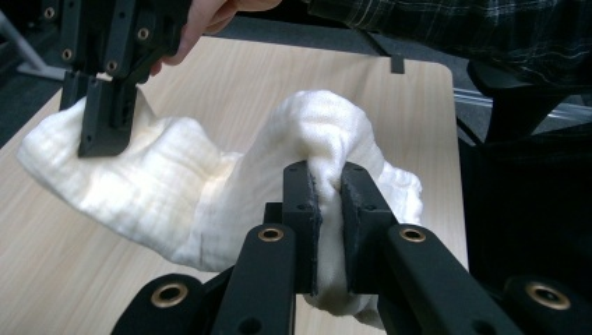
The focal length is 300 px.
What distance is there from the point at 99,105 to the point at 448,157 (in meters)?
0.376

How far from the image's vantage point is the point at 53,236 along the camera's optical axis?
33.4cm

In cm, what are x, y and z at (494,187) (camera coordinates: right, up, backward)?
(28.5, -2.9, -43.1)

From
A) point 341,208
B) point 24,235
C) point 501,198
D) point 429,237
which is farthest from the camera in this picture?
point 501,198

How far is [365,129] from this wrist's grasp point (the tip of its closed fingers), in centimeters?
2.8

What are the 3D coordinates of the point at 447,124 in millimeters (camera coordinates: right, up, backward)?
(208, 59, -415)

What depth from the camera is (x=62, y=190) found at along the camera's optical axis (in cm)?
15.0

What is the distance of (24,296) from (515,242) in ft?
1.800

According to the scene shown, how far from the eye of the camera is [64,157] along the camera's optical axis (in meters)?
0.149

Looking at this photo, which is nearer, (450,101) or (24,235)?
(24,235)

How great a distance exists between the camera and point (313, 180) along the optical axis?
3.92 inches

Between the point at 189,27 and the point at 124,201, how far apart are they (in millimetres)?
106

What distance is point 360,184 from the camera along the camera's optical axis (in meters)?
0.089

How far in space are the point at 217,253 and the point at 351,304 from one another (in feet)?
0.295

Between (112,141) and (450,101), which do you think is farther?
(450,101)

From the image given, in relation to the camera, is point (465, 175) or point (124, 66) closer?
point (124, 66)

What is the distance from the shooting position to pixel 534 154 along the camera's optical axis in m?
0.424

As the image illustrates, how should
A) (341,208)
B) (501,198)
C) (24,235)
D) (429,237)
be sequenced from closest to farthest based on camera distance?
(429,237)
(341,208)
(24,235)
(501,198)

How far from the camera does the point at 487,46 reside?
0.259m

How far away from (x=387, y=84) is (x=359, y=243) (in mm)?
430

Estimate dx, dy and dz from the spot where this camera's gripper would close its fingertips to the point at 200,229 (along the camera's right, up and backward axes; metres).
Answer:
(-0.062, -0.026, -0.051)

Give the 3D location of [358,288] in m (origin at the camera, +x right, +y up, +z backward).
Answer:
(0.016, -0.032, -0.080)

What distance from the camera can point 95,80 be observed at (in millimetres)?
153

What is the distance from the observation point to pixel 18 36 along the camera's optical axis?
1382 millimetres

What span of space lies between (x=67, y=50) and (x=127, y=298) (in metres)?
0.239

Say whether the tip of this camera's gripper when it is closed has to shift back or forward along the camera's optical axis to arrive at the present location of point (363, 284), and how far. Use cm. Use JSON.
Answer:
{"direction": "back", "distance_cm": 3.4}

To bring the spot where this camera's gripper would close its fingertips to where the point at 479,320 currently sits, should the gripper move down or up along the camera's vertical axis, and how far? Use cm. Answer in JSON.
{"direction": "down", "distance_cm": 1.7}
